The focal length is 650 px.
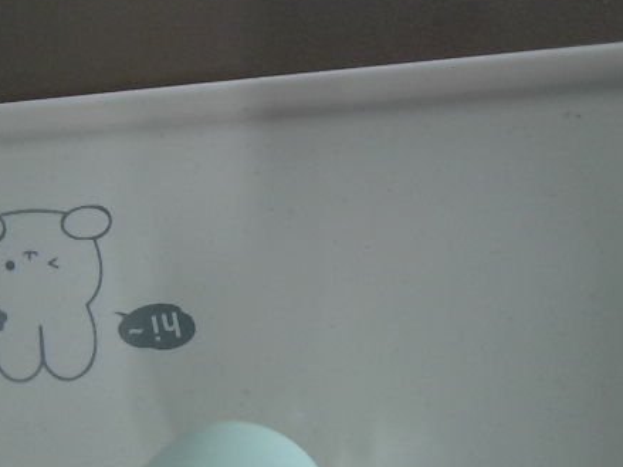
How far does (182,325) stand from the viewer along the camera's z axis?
227mm

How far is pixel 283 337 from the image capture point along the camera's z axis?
22.1cm

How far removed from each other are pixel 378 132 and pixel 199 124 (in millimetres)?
61

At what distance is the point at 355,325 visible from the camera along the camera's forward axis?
0.713ft

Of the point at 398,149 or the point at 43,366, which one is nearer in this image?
the point at 398,149

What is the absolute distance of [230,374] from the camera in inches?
8.82

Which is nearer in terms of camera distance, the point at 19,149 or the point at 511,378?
the point at 511,378

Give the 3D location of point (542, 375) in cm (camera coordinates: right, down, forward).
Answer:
(7.3, 4.5, 20.8)

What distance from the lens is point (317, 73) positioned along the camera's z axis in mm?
221

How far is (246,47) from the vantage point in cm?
22.5

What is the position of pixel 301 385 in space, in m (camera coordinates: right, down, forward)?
(-0.003, 0.052, 0.220)

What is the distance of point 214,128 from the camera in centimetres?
22.4

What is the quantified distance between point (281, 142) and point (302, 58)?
29mm

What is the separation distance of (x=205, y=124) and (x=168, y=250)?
45mm

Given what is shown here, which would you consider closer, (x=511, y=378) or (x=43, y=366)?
(x=511, y=378)

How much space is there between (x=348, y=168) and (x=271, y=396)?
0.268 ft

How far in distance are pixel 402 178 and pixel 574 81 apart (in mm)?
58

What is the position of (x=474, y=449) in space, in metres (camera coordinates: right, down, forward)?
(0.053, 0.070, 0.211)

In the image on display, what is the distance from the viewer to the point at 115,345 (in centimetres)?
23.1

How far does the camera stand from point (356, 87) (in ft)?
0.707

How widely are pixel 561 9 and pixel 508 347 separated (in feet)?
0.348
